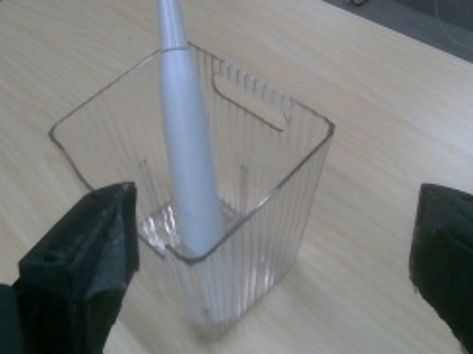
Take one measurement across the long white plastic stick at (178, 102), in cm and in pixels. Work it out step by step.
True span ≈ 2.1 cm
Endpoints: (163, 104), (203, 99)
Apparent span = √((203 − 163)² + (104 − 99)²) = 40 px
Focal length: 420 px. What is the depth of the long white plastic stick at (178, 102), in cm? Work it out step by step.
Depth = focal length × true span ÷ apparent span = 420 × 2.1 ÷ 40 = 22.1 cm
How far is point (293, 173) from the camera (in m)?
0.177
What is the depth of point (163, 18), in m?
0.222
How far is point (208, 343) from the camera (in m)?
0.244
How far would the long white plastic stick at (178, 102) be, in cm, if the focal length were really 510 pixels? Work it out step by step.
Depth = focal length × true span ÷ apparent span = 510 × 2.1 ÷ 40 = 26.8 cm
